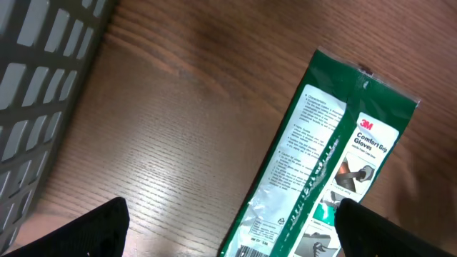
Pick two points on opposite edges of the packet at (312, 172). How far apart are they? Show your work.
True span ≈ 12.6 cm
Opposite edges: (268, 150), (362, 197)
Apparent span = sqrt((362 - 268)^2 + (197 - 150)^2) = 105 px
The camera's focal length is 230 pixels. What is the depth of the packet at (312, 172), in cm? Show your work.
Depth = focal length * true span / apparent span = 230 * 12.6 / 105 = 27.6 cm
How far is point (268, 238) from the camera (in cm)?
26.6
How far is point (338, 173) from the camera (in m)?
0.259
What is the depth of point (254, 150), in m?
0.263
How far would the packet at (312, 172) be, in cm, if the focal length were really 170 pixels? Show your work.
Depth = focal length * true span / apparent span = 170 * 12.6 / 105 = 20.4 cm
